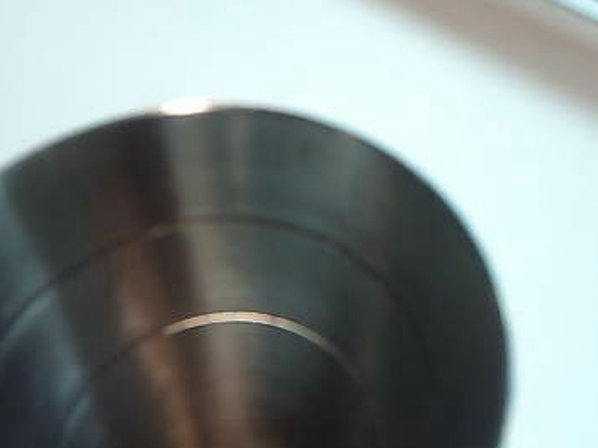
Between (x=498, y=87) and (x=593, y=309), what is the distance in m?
0.174

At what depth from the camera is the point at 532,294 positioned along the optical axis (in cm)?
38.1

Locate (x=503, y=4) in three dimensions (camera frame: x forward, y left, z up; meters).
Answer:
(0.560, -0.153, 0.164)

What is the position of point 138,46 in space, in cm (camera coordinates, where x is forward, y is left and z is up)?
(48.1, 10.1, 11.1)

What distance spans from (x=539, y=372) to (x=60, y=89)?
30.1 centimetres

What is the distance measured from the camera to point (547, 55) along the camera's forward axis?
0.522 meters

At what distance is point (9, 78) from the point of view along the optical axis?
44.8 cm

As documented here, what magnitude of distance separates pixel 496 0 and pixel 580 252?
0.243 metres

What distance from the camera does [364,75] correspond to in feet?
1.593

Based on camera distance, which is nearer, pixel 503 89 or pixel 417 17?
pixel 503 89

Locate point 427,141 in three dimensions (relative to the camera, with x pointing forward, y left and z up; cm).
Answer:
(44.9, -7.5, 4.8)

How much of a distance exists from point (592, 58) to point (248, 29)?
239 millimetres

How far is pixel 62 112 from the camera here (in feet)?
1.425

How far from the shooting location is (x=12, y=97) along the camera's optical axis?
1.439 ft

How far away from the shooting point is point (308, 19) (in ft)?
1.705

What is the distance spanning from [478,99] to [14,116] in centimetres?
27.5

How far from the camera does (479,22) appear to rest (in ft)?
1.774

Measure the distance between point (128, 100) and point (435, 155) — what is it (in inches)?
7.11

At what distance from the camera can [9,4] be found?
49.6 centimetres
